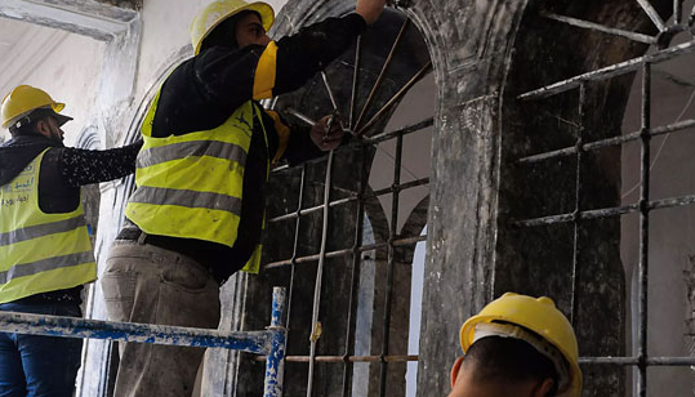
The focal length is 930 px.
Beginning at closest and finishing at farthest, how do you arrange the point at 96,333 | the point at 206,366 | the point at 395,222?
the point at 96,333, the point at 395,222, the point at 206,366

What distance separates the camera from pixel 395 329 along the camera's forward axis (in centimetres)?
557

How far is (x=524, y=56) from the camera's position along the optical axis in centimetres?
304

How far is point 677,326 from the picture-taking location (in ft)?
26.4

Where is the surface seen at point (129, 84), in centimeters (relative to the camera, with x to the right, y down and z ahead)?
(-141, -74, 598)

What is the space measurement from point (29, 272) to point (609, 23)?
2.53m

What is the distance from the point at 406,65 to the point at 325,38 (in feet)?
3.49

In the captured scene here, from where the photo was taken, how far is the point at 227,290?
4.43 metres

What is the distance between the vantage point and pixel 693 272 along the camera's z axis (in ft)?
26.5

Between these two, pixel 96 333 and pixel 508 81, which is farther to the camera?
pixel 508 81

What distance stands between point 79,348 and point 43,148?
3.05ft

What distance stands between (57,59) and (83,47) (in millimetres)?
840

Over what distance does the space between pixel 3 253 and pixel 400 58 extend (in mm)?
1922

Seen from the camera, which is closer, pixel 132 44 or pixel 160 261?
pixel 160 261

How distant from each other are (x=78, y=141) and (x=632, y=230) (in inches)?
180

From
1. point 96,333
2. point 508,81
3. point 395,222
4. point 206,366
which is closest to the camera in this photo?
point 96,333

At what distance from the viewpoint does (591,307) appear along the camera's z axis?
3084mm

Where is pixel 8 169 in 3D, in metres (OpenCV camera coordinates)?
(-1.46, -0.13, 3.99)

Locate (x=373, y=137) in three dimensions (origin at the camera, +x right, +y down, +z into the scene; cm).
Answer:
(11, -26, 391)

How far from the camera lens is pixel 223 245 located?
335 centimetres

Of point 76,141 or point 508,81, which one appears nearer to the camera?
point 508,81

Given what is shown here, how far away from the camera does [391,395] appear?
18.6ft

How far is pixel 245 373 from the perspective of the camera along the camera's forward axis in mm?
4239
